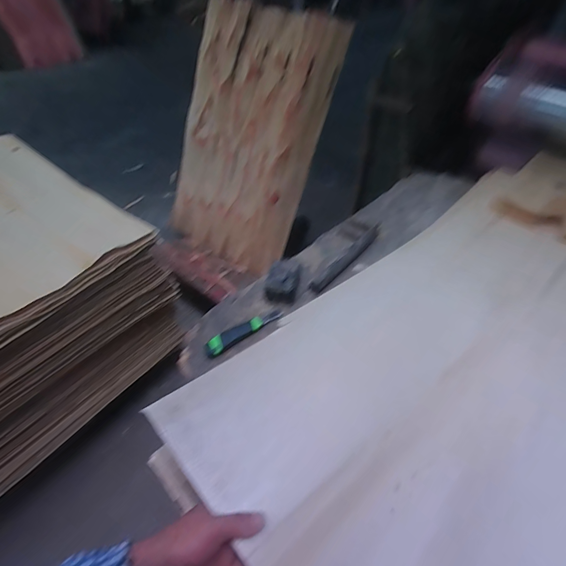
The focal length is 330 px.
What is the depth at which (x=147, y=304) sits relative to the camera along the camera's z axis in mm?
1214

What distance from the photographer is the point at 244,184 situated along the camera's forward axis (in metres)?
1.821

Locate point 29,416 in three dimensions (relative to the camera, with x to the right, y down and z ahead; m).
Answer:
(-0.780, 0.411, 1.031)

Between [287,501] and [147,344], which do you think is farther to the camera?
[147,344]

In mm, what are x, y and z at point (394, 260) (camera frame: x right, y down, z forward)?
(266, -52, 797)

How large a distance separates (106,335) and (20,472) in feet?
1.605

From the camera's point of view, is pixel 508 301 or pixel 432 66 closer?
pixel 508 301

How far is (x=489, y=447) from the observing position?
20.14 inches

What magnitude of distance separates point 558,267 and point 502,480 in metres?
0.597

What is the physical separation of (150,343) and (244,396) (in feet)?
3.184

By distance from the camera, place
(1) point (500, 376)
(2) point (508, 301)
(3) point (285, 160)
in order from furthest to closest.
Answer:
(3) point (285, 160) → (2) point (508, 301) → (1) point (500, 376)

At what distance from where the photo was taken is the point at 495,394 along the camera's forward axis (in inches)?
23.42

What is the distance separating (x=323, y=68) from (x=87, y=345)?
4.797ft

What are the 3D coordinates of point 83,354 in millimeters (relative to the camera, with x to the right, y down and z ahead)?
(-650, 233, 1094)

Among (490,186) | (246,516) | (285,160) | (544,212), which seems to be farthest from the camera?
(285,160)

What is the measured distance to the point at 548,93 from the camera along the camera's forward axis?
992mm

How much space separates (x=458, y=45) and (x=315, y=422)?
4.223 ft

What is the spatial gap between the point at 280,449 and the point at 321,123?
156.7 centimetres

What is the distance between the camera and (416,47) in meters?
1.026

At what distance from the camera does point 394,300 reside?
0.710m

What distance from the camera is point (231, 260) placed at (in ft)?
6.410

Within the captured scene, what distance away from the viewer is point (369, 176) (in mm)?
1370

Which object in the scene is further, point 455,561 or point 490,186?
point 490,186
